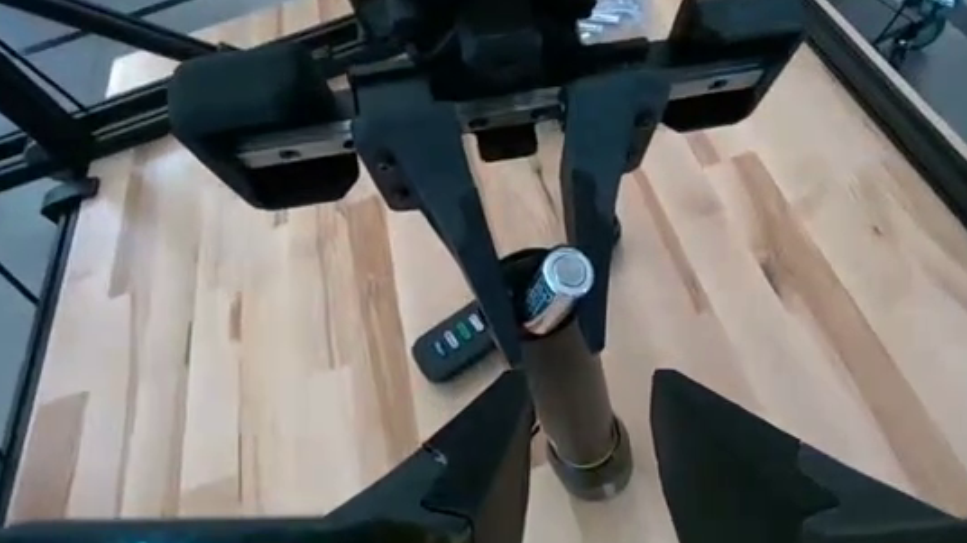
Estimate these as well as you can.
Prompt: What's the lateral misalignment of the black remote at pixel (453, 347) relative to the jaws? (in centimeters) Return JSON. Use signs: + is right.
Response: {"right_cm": -6.9}

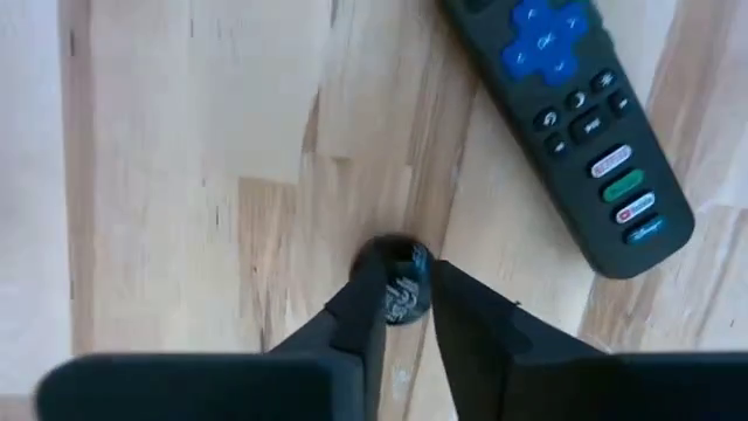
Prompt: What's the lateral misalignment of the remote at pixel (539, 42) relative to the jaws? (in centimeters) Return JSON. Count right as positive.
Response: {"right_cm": 4.3}

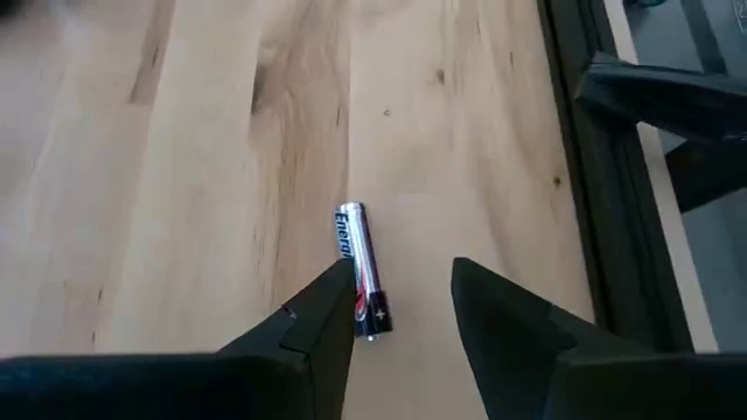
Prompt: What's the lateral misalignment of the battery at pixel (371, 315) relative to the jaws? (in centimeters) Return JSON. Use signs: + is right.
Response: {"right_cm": -1.0}

